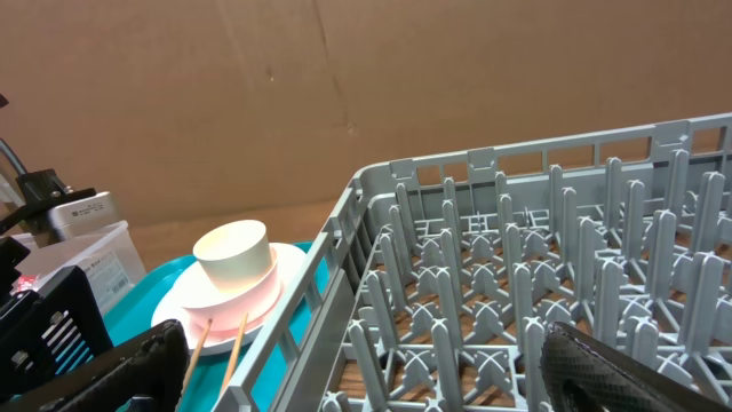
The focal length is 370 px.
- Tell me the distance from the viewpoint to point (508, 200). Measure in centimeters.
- 38.5 centimeters, roughly.
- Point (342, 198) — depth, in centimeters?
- That's 40.2 centimeters.
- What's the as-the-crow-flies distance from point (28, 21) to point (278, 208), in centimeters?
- approx 52.4 centimeters
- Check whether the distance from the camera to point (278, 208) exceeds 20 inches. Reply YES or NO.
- YES.
